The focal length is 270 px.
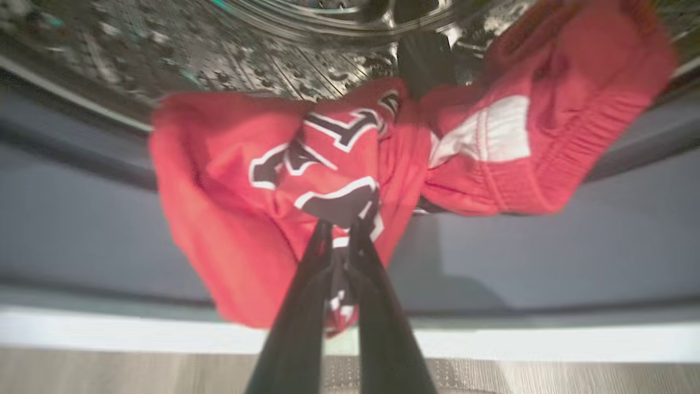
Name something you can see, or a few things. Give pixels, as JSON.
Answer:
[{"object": "grey gasket", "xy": [82, 219]}, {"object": "clothes", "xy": [235, 180]}, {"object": "steel drum", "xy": [219, 50]}]

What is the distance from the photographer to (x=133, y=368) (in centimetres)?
44.5
